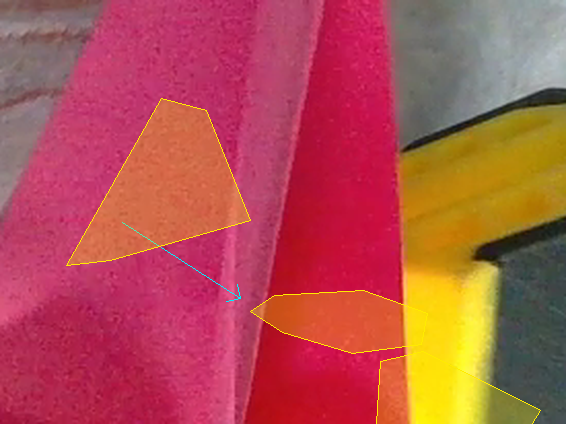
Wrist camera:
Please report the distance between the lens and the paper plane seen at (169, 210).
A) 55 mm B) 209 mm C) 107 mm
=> C
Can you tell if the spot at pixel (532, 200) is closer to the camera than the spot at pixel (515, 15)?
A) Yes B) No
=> A
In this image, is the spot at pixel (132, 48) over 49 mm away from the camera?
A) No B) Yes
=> B
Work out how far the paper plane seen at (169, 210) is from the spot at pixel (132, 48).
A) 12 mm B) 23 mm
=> B
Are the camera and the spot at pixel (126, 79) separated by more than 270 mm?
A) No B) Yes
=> A
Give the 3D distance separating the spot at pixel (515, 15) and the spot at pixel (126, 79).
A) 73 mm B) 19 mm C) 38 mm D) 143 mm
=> D
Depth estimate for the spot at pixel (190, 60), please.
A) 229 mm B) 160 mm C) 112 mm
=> C
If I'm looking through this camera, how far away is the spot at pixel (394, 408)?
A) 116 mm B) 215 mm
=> A
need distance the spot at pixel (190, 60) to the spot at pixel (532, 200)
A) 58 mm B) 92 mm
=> A
